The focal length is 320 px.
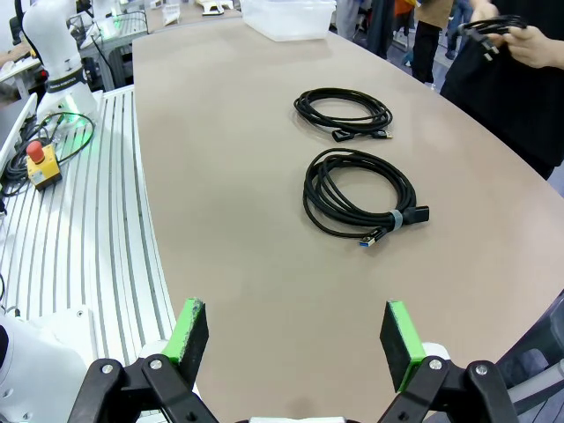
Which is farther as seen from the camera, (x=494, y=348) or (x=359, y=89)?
(x=359, y=89)

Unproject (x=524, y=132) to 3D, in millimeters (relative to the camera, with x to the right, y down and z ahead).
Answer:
(510, -181, 522)

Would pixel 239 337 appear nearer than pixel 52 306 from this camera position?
Yes

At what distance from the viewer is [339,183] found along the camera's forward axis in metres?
0.390

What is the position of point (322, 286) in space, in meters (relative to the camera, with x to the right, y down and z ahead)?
(0.037, 0.064, 0.294)

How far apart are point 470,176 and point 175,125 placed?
1.507 ft

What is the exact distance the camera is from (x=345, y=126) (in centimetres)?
45.1

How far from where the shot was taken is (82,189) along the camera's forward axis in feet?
1.953

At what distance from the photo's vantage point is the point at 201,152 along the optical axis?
430 mm

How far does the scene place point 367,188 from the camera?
1.267ft

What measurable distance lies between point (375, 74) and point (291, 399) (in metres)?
0.654

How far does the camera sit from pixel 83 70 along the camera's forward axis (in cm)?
73.3

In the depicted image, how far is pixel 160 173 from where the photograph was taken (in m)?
0.401

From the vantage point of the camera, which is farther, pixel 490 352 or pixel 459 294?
pixel 459 294

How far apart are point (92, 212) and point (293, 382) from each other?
1.684 ft

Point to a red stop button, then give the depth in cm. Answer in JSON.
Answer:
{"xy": [34, 149], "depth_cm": 53.3}

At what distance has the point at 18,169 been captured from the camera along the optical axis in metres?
0.619

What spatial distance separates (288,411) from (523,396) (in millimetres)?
970
